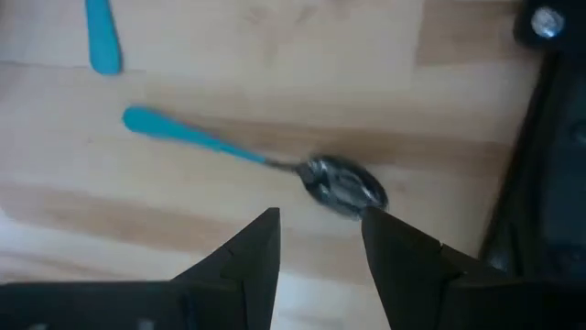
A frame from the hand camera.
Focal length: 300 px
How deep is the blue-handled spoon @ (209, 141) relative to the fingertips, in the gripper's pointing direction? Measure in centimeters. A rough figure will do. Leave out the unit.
9

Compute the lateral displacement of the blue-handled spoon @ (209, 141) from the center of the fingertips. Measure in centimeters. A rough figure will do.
left 7

